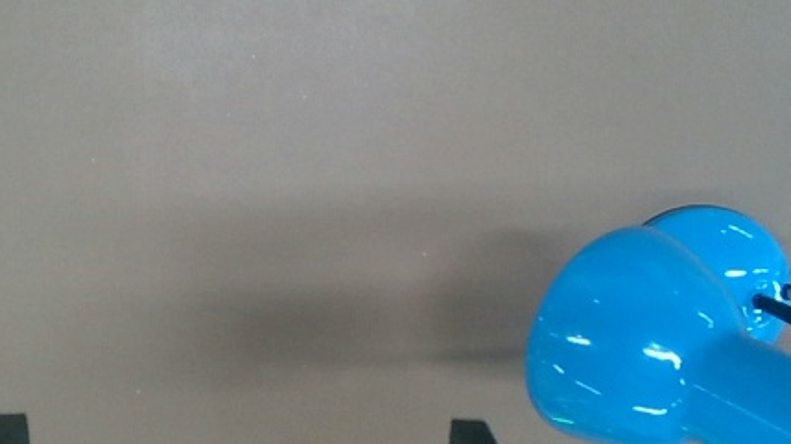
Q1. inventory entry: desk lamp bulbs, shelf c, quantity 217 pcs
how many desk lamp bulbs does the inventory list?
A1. 217 pcs

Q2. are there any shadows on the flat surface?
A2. yes, there are soft dark shadows across it.

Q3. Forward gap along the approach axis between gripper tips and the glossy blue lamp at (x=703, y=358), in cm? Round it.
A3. 14

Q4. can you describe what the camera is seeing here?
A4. a shiny blue object with a rounded, lamp-like head sits at the lower right over a plain grey-brown surface. soft shadows fall across the middle, and a couple of dark tips, probably the gripper's, poke in at the bottom edge. the rest of the surface looks empty apart from a few tiny specks.

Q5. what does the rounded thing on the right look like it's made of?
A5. painted metal or glossy plastic

